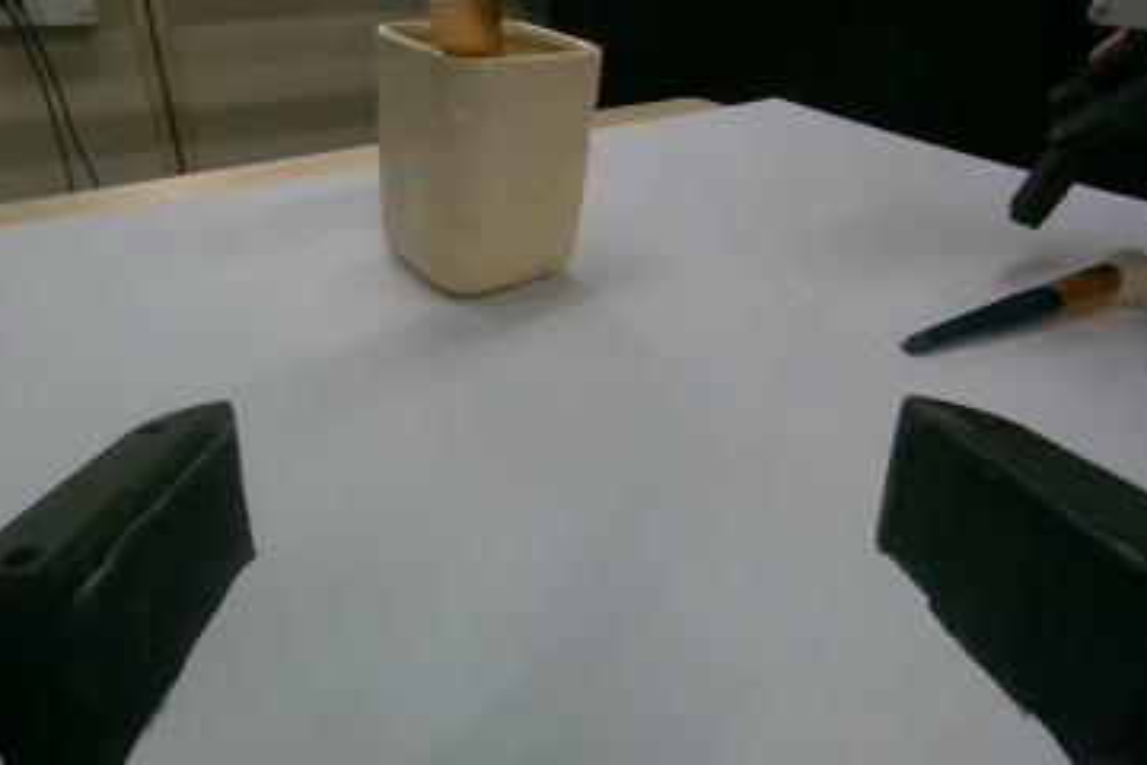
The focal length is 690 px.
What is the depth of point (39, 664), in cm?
6.1
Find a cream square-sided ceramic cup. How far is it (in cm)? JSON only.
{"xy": [482, 129], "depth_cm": 28.0}
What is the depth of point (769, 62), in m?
1.213
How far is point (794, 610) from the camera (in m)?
0.200
